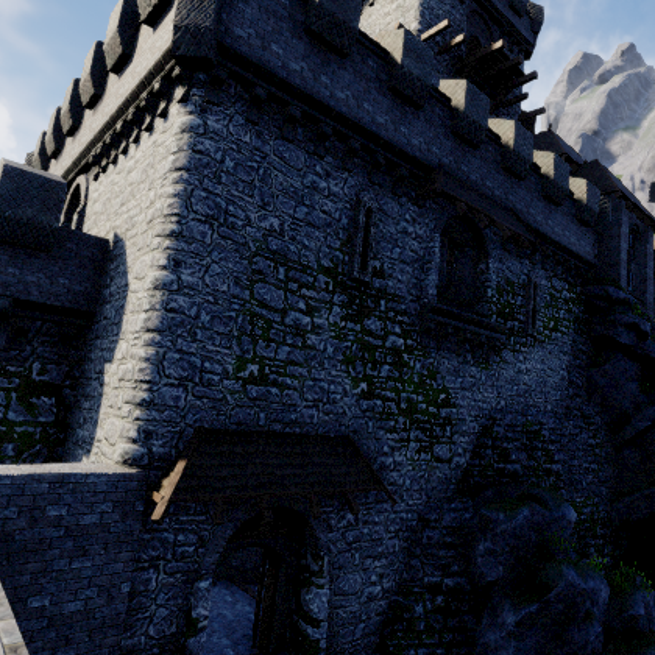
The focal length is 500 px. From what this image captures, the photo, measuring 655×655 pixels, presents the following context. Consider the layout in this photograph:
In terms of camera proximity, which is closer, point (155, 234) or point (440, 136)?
point (155, 234)

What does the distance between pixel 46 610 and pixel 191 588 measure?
2.68 meters

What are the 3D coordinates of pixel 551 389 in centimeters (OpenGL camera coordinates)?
(955, -261, -2045)

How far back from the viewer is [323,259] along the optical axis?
43.8ft

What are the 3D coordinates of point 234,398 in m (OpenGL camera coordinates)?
(-2.06, -1.61, -11.64)

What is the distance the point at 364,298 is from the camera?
1418cm

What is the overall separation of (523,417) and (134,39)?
18.0 metres

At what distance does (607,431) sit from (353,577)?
1529 cm

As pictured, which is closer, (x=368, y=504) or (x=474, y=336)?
(x=368, y=504)

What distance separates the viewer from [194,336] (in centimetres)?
1113

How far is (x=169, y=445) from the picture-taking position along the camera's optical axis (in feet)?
35.2

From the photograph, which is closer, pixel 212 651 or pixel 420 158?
pixel 212 651

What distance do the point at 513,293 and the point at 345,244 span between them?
860 centimetres

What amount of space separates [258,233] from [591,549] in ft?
60.7

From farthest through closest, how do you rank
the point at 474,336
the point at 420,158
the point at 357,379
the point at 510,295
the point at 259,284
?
the point at 510,295 > the point at 474,336 > the point at 420,158 > the point at 357,379 > the point at 259,284

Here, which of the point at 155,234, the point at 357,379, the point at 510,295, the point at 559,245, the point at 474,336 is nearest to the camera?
the point at 155,234

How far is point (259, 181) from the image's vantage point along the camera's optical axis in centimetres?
1227

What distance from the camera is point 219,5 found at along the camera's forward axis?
441 inches

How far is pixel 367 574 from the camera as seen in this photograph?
13833mm

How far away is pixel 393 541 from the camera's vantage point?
571 inches

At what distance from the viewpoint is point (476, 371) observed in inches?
680

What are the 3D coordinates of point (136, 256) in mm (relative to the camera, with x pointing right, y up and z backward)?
(-4435, 1682, -12183)

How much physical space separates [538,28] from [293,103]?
87.7 ft
